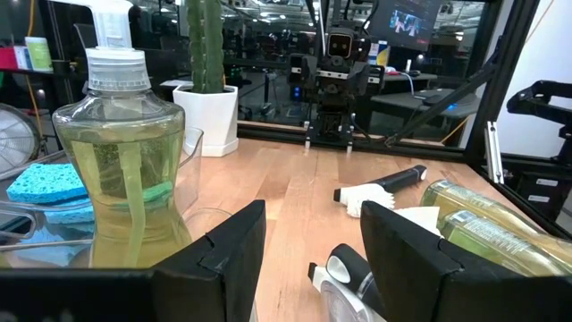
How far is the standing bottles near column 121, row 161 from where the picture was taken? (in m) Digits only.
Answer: 0.143
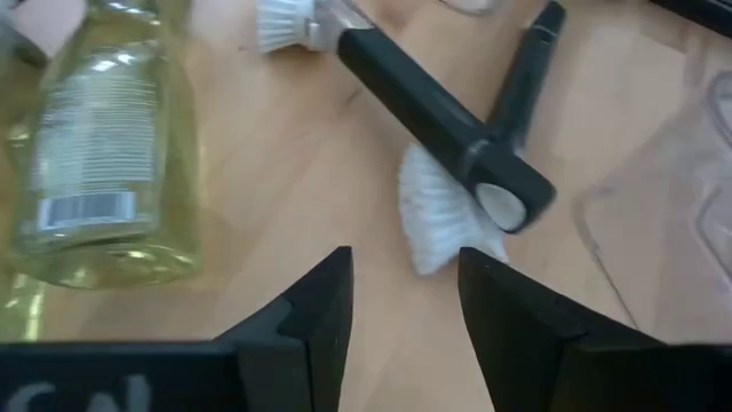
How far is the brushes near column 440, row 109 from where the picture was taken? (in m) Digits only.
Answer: 0.209
